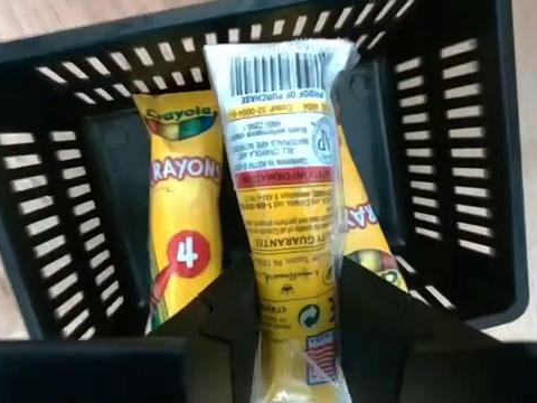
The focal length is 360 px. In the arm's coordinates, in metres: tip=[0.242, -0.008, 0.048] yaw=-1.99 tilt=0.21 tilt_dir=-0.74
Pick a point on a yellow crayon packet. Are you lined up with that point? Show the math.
Yellow crayon packet: pixel (295, 191)
Going straight down, the gripper lands at: (290, 264)
Gap right in the picture ≈ -0.002 m
Gap up in the picture ≈ 0.025 m
Picture right, in the arm's axes = (cos(yaw), sin(yaw)) = (cos(-1.99), sin(-1.99)) = (-0.407, -0.913)
Picture up, in the arm's axes = (-sin(yaw), cos(yaw)) = (0.913, -0.407)
Move = gap right · picture right + gap up · picture up = -0.002 · (-0.407, -0.913) + 0.025 · (0.913, -0.407) = (0.024, -0.008) m
New position = tip + move = (0.242, -0.008) + (0.024, -0.008) = (0.266, -0.016) m
Length of the move = √(0.024² + (-0.008)²) = 0.025 m
Lined up (within 0.02 m)? 0.025 ≥ 0.02, so no
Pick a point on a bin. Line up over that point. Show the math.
Bin: pixel (125, 168)
Going straight down, the gripper lands at: (290, 264)
Gap right in the picture ≈ -0.062 m
Gap up in the picture ≈ 0.026 m
Picture right, in the arm's axes = (cos(yaw), sin(yaw)) = (cos(-1.99), sin(-1.99)) = (-0.407, -0.913)
Picture up, in the arm's axes = (-sin(yaw), cos(yaw)) = (0.913, -0.407)
Move = gap right · picture right + gap up · picture up = -0.062 · (-0.407, -0.913) + 0.026 · (0.913, -0.407) = (0.049, 0.046) m
New position = tip + move = (0.242, -0.008) + (0.049, 0.046) = (0.291, 0.038) m
Length of the move = √(0.049² + 0.046²) = 0.067 m
Lined up already (within 0.02 m)? 0.067 ≥ 0.02, so no
